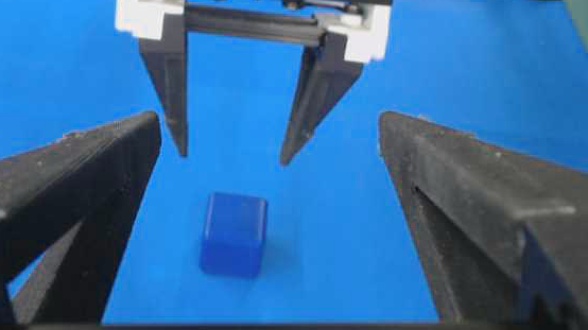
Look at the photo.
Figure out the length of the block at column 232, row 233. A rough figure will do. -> about 2 inches
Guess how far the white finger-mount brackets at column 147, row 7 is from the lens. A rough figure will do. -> about 12 inches
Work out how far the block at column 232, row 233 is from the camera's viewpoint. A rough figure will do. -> about 17 inches
